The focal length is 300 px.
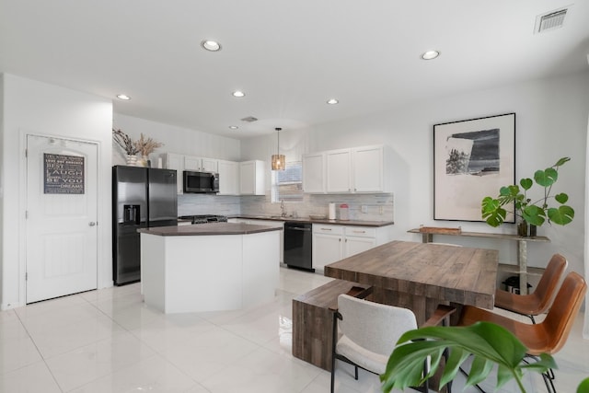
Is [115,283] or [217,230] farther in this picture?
[115,283]

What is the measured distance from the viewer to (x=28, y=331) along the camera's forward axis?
2809 mm

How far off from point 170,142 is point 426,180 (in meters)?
4.63

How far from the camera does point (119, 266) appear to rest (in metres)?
4.26

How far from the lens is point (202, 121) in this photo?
18.1 feet

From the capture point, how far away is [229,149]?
22.6 ft

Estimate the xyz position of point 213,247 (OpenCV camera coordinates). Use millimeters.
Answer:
(-915, 569, 3332)

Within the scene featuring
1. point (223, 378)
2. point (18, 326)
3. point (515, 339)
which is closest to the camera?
point (515, 339)

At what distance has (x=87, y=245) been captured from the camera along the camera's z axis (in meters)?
4.03

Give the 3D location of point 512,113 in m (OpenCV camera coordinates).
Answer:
(2.78, -1.06, 3.78)

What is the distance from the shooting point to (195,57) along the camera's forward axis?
3.05 m

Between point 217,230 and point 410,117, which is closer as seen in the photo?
point 217,230

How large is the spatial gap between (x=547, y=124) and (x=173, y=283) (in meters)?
4.77

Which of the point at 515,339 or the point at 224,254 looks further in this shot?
the point at 224,254

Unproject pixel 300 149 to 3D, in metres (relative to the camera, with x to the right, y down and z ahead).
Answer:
(0.12, -0.95, 6.00)

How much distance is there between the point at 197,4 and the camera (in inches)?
88.3

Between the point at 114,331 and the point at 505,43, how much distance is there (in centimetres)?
461

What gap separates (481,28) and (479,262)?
1.99 meters

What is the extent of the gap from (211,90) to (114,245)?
2605 mm

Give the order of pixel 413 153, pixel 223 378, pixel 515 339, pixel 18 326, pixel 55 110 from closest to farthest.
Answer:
pixel 515 339 → pixel 223 378 → pixel 18 326 → pixel 55 110 → pixel 413 153

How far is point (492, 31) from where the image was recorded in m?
2.61

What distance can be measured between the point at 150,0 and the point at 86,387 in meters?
2.77

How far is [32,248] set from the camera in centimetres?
357
